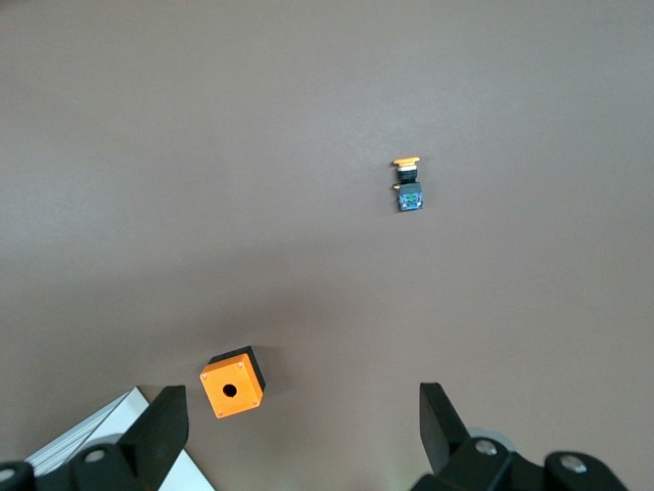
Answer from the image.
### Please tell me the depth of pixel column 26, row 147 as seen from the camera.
Pixel column 26, row 147 sits about 23.9 in away.

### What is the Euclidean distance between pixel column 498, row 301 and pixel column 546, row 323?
Estimated: 3.6 in.

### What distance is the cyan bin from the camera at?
No cyan bin in view, so I can't say.

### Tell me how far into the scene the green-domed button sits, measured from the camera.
I don't see a green-domed button.

